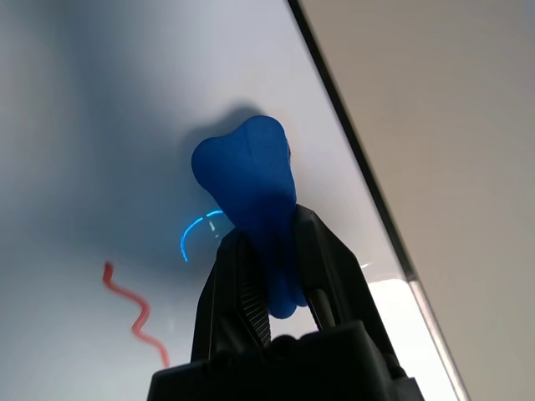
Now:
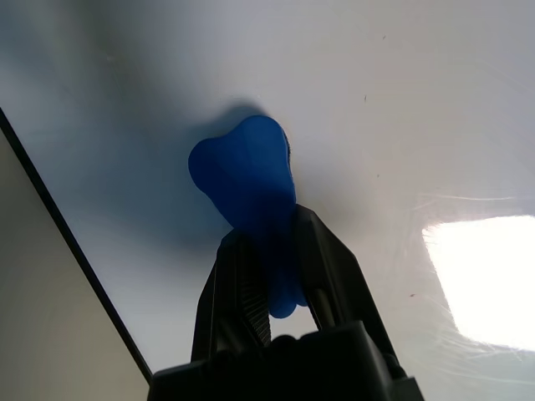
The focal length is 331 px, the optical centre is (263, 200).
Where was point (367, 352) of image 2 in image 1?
on the gripper
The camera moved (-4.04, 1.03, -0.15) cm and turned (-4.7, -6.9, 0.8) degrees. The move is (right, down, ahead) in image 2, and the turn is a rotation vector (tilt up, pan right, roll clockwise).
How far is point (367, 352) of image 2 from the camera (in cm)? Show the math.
Match in image 1: it moves with the camera, so can't triangulate
Estimated depth ≈ 6.0 cm
